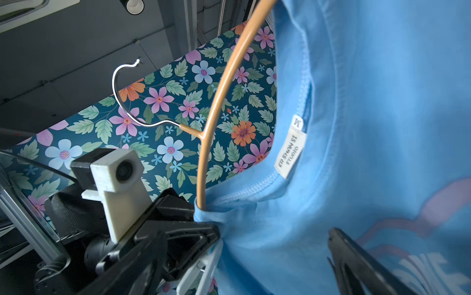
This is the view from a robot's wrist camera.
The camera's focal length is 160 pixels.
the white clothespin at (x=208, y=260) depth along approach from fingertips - 4.0cm.
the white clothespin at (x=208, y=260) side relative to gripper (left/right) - Left.
